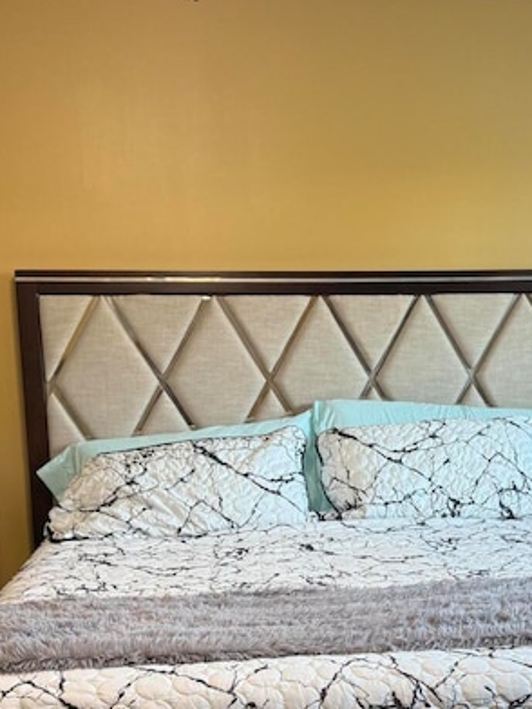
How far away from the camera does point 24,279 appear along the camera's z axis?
3729 mm

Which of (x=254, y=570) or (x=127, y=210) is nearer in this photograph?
(x=254, y=570)

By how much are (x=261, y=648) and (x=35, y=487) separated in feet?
6.73

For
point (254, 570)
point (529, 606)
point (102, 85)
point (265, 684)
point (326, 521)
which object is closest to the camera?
point (265, 684)

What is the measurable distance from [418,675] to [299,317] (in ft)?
7.17

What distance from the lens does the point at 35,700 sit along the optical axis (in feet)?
5.56

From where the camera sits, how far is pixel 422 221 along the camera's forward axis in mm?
3896

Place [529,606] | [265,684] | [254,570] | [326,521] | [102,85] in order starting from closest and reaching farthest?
1. [265,684]
2. [529,606]
3. [254,570]
4. [326,521]
5. [102,85]

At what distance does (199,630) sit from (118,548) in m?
1.04

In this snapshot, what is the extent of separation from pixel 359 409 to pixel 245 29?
4.57ft

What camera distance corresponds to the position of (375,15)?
389cm

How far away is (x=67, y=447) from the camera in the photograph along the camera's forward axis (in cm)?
370

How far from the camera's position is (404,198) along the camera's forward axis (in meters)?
3.90

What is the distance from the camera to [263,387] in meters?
3.74

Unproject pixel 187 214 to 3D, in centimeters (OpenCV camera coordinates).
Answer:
(-27, -49, 386)

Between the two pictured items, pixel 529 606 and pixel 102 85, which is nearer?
pixel 529 606

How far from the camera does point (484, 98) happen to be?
3.91 metres

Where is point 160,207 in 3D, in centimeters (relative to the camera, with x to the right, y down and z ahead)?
(-37, -51, 385)

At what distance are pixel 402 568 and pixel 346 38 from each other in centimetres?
213

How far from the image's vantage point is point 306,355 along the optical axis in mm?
3753

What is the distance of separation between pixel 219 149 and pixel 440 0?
964 mm

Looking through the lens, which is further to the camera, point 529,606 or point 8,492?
point 8,492

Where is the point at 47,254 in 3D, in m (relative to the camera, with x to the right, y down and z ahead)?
(-0.76, -0.34, 3.83)
